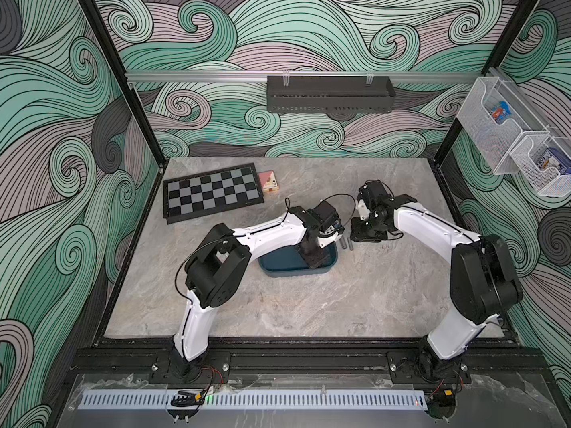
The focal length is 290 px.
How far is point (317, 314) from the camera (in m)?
0.84
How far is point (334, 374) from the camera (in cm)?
73.9
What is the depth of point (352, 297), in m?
0.87
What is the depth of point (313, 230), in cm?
67.4
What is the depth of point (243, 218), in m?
1.06
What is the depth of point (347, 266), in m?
0.94
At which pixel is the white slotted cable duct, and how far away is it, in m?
(402, 399), 0.710 m
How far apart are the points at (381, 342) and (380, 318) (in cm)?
6.4
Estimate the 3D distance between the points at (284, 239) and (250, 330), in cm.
36.3
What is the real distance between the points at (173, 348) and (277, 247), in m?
0.32
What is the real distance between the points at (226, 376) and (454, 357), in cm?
53.6
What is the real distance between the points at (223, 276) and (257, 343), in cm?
42.4
